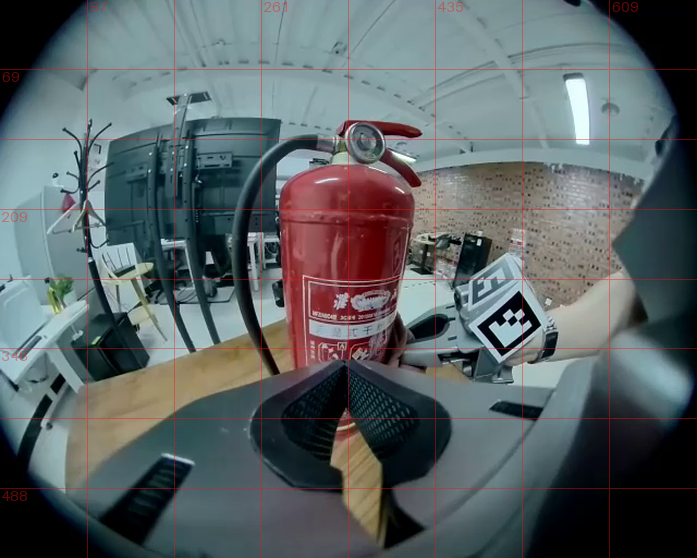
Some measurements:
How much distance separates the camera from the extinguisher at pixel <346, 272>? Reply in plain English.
In this image, the depth of the extinguisher at pixel <346, 272> is roughly 0.11 meters.

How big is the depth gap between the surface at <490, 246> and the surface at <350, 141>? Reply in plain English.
Behind the surface at <350, 141>, at a greater camera distance, sits the surface at <490, 246>, by 2.29 meters.

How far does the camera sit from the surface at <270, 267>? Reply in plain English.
Seen from the camera, the surface at <270, 267> lies at a depth of 3.11 meters.

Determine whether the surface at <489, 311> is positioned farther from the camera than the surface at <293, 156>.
No

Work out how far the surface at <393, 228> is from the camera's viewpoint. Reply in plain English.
In camera coordinates, the surface at <393, 228> has a depth of 0.11 meters.

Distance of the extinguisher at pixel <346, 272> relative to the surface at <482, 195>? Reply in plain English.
The estimated distance from the extinguisher at pixel <346, 272> to the surface at <482, 195> is 3.76 meters.

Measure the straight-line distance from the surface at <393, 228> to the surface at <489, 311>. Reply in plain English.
Between the surface at <393, 228> and the surface at <489, 311>, the distance is 0.12 meters.

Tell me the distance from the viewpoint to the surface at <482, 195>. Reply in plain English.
The surface at <482, 195> appears at a camera distance of 2.38 meters.

